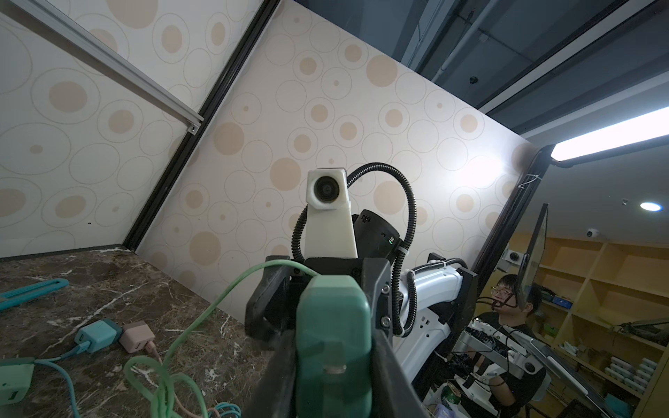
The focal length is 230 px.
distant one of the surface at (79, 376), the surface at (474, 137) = The surface at (474, 137).
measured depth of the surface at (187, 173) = 78.4 cm.
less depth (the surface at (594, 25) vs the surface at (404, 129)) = The surface at (404, 129).
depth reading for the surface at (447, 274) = 42.1 cm.
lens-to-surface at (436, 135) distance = 78.5 cm.
